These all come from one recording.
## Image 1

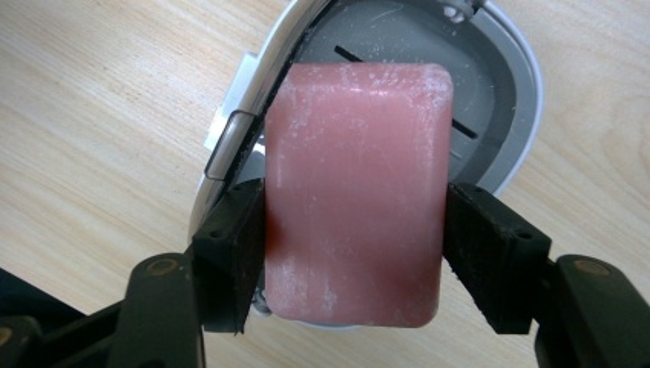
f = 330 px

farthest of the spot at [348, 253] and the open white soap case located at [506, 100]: The open white soap case located at [506, 100]
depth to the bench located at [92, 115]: 17.1 centimetres
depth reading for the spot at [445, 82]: 8.2 centimetres
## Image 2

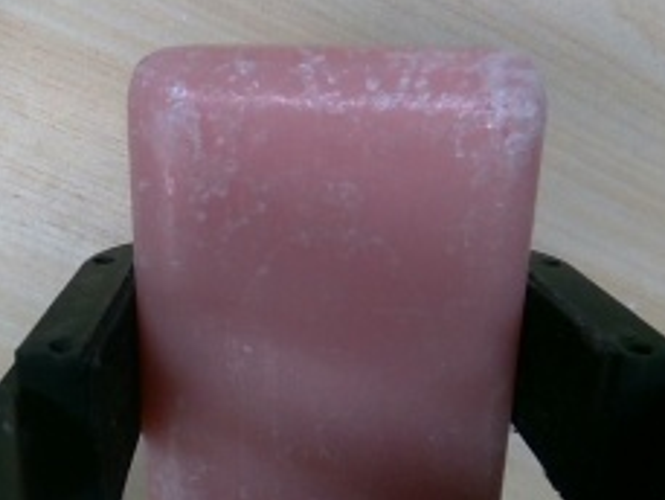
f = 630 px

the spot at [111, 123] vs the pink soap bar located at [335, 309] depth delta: 7.0 centimetres
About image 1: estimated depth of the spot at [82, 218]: 19.2 centimetres
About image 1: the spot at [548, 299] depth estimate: 6.7 centimetres
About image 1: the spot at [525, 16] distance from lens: 13.1 centimetres
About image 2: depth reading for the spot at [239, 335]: 8.0 centimetres
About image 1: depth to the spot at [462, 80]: 12.1 centimetres
